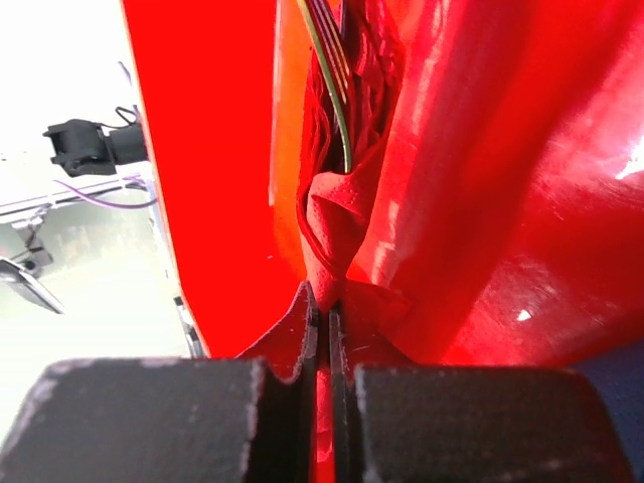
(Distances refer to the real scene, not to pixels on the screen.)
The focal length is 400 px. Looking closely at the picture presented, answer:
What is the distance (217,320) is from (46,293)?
3.109 ft

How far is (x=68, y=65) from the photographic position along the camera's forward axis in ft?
2.743

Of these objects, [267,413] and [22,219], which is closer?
[267,413]

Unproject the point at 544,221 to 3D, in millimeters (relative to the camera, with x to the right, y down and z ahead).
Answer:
(64, -7, 115)

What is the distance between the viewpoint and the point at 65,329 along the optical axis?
1.656 metres

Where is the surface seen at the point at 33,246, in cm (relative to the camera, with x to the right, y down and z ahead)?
(-76.4, 0.5, 101.4)

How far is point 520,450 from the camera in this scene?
0.099 feet

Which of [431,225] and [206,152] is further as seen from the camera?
[206,152]

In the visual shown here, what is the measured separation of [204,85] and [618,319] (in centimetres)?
21.0

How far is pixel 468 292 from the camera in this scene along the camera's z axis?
150mm

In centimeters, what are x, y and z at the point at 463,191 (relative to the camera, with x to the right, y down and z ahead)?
(4.8, -1.8, 13.7)

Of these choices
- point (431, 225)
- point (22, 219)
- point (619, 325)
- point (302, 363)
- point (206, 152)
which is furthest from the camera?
point (22, 219)

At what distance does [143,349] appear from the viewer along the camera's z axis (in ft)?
6.164

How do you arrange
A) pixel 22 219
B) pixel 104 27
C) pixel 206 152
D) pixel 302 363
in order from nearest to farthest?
pixel 302 363
pixel 206 152
pixel 104 27
pixel 22 219

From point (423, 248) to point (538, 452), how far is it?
13.7cm

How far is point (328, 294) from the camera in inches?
4.52

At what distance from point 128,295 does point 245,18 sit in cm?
182.0

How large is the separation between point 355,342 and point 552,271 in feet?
0.227

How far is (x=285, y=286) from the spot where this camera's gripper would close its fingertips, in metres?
0.162

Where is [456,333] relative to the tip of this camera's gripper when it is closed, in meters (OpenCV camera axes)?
(0.055, 0.020, 0.012)

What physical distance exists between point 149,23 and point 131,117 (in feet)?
2.256

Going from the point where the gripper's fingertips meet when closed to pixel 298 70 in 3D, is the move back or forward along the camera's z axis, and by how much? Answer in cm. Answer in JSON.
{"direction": "forward", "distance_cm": 5.4}

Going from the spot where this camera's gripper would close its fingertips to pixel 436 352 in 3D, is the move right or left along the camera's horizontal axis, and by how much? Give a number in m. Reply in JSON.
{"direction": "right", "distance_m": 0.051}

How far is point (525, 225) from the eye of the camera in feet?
0.396

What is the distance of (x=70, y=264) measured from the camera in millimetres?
1592

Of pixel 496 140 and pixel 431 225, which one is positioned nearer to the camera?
pixel 496 140

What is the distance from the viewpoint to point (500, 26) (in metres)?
0.108
